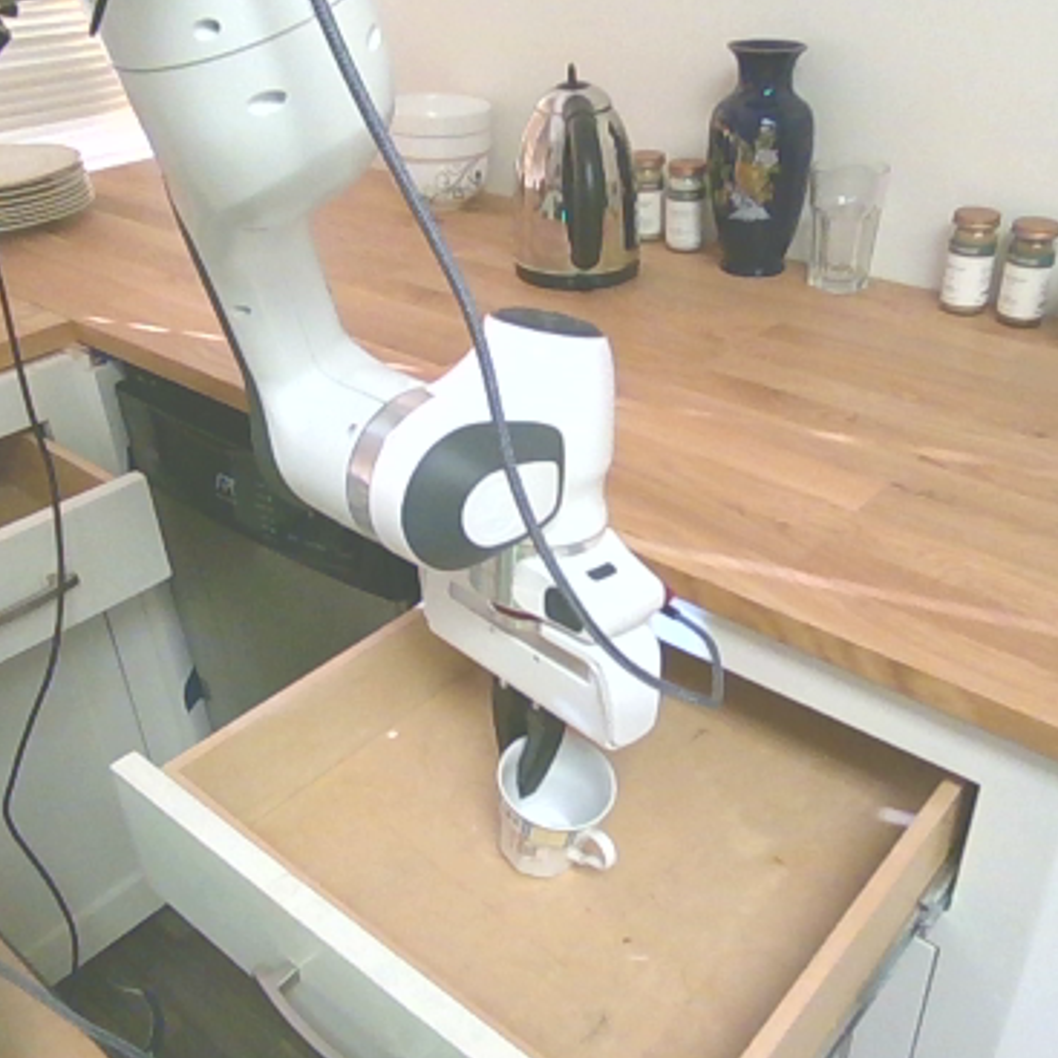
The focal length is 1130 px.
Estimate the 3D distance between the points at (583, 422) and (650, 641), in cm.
14.3
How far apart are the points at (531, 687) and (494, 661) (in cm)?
3.9
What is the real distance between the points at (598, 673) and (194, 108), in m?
0.387
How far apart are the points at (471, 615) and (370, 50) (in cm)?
40.6
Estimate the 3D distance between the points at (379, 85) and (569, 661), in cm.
37.1
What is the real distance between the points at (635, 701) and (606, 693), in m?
0.021
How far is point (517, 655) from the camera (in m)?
0.749
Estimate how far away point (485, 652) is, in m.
0.775
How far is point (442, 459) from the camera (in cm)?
58.2
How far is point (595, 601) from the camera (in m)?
0.670
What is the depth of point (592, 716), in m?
0.707
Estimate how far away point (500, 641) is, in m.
0.759
